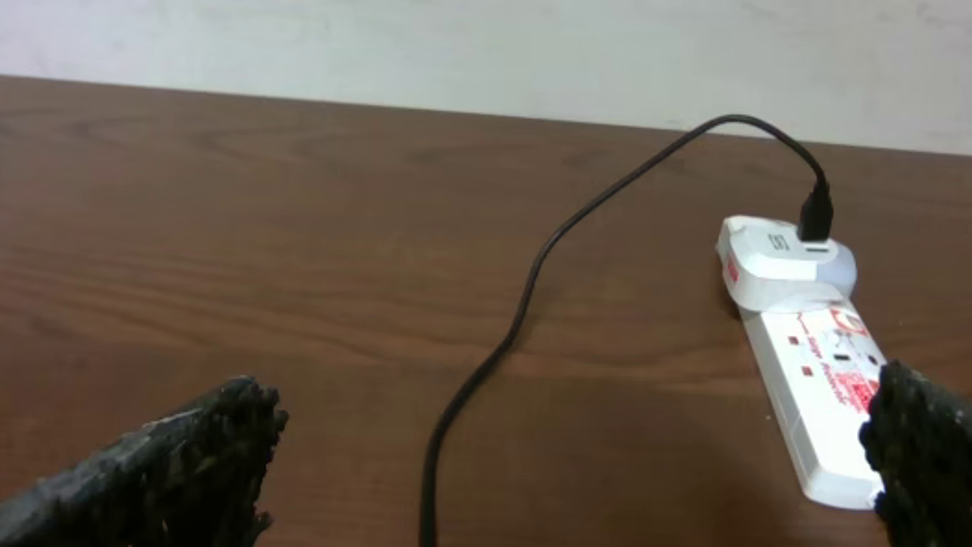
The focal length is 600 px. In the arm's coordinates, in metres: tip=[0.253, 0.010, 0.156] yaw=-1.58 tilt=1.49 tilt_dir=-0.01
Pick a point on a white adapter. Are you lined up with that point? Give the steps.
White adapter: at (789, 278)
Going straight down, the gripper lands: below the picture
Offset right in the picture ≈ 0.130 m
Offset up in the picture ≈ 0.201 m
Picture right, in the arm's axes = (cos(yaw), sin(yaw)) = (cos(-1.58), sin(-1.58)) = (-0.009, -1.000)
Picture up, in the arm's axes = (-sin(yaw), cos(yaw)) = (1.000, -0.009)
Move = offset right × picture right + offset up × picture up = 0.130 × (-0.009, -1.000) + 0.201 × (1.000, -0.009) = (0.200, -0.132) m
Goal = tip + move = (0.253, 0.010) + (0.200, -0.132) = (0.453, -0.122) m
Distance to move = √(0.200² + (-0.132)²) = 0.240 m
Lined up (within 0.02 m)? 0.240 ≥ 0.02, so no
